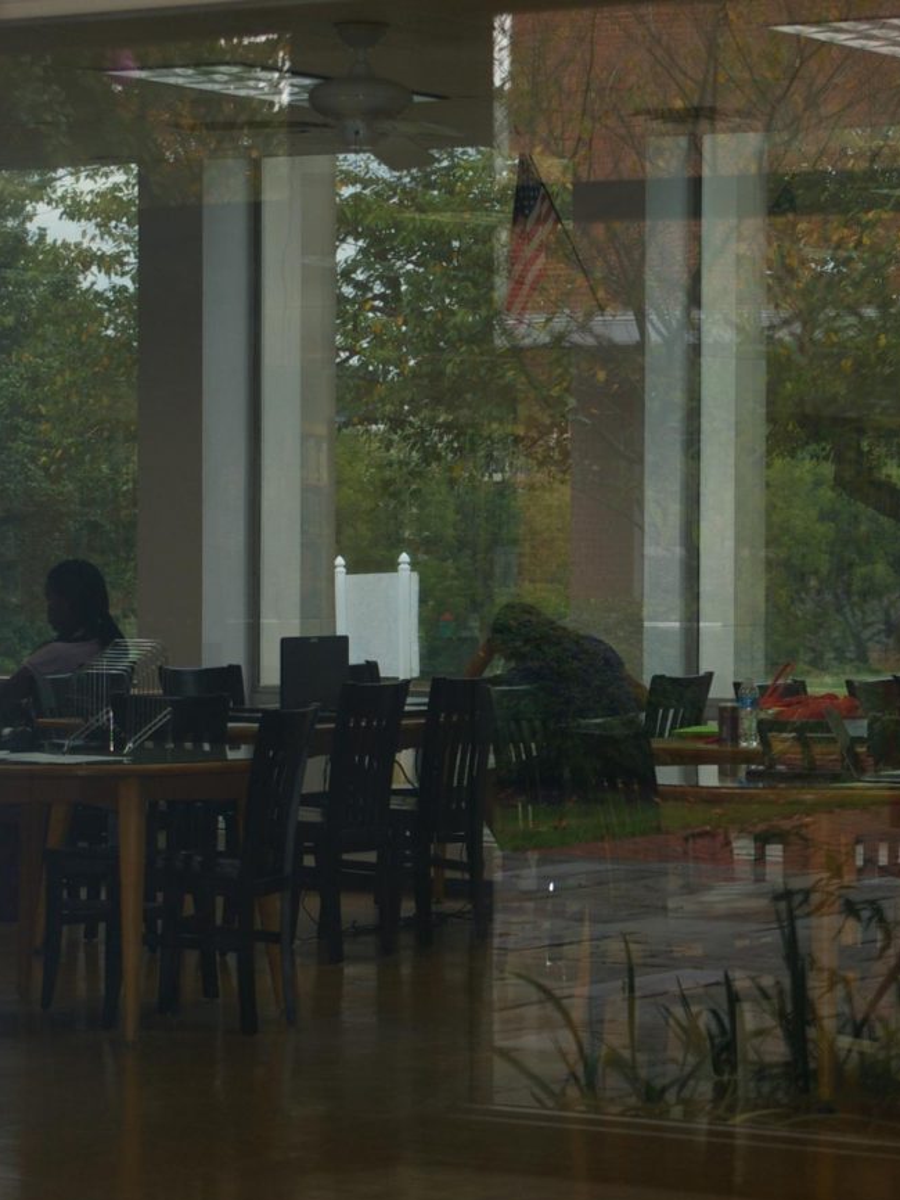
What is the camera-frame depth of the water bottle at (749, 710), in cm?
850.7
